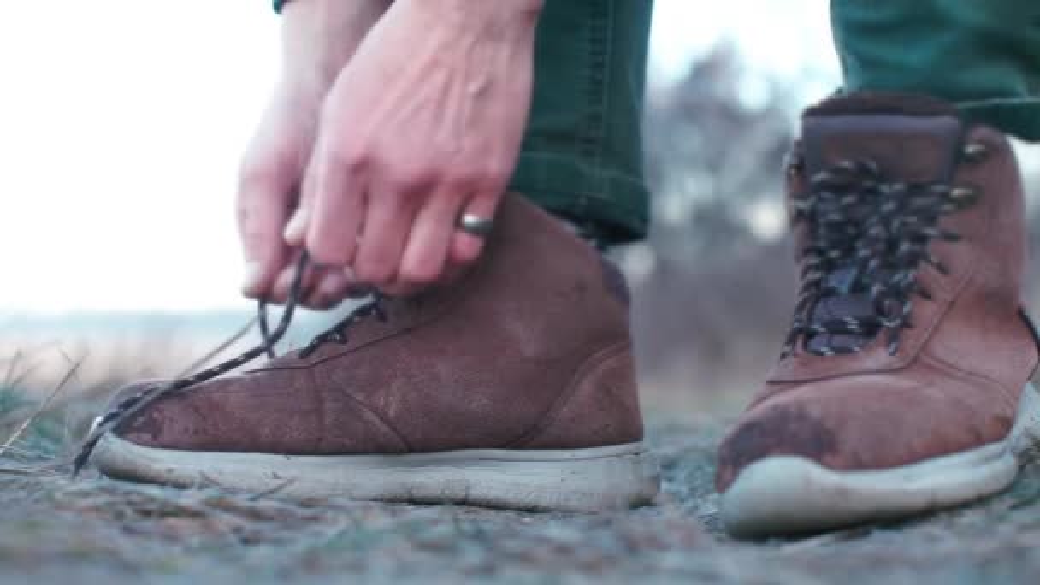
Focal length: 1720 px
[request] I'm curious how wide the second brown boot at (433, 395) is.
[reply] 11.1 centimetres
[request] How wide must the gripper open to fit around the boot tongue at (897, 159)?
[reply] 7.0 centimetres
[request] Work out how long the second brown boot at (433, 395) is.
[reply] 28.7 centimetres
